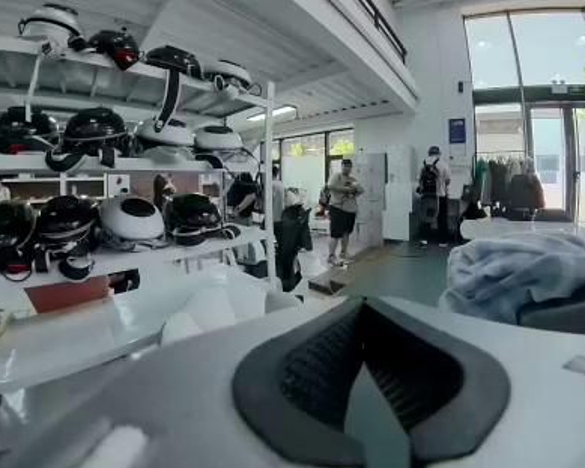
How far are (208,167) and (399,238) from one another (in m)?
3.249

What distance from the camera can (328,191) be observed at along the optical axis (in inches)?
132.44

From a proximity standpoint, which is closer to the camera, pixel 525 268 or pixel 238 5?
pixel 525 268

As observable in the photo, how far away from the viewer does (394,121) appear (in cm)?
348.6

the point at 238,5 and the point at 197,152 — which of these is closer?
the point at 197,152

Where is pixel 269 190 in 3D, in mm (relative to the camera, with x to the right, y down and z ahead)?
(-148, -273, 1458)

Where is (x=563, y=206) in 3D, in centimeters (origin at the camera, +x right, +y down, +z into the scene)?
(419.8, -19.8, 198.8)

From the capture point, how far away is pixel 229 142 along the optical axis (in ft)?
4.060

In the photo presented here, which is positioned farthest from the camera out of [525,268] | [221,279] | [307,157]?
[307,157]

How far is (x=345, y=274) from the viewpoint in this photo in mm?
2774

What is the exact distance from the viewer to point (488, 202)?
259.5 centimetres

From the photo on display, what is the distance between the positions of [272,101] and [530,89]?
4126 millimetres

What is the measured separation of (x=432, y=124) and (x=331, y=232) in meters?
2.558

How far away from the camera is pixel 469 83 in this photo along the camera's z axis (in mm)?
2427

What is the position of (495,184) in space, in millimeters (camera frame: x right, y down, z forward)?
(2992, -642, 2463)

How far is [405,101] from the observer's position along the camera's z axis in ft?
9.043

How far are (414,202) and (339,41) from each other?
2.700 meters

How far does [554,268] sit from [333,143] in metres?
5.124

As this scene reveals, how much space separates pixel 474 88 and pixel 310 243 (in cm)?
406.5

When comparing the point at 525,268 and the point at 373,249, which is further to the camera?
the point at 373,249

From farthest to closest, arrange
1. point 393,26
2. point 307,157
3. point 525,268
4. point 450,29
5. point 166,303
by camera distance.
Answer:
point 307,157 → point 393,26 → point 450,29 → point 166,303 → point 525,268

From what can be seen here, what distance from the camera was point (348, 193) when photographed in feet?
10.812

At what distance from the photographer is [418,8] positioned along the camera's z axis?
8.332ft
